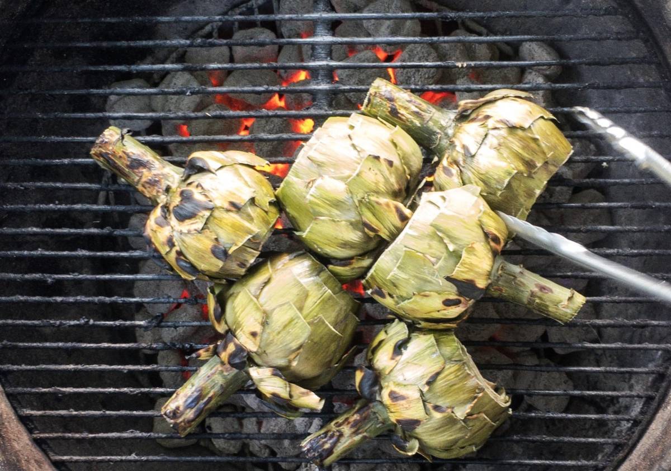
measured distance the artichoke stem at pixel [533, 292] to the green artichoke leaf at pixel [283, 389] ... 18 centimeters
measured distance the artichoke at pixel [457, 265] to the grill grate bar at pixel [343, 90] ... 19 centimeters
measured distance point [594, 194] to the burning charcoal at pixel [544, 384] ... 17 centimeters
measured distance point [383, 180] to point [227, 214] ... 10 centimeters
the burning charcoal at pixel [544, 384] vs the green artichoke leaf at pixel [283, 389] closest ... the green artichoke leaf
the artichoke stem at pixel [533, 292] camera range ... 65 centimeters
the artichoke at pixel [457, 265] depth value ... 61 centimeters
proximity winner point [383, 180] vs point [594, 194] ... point [383, 180]
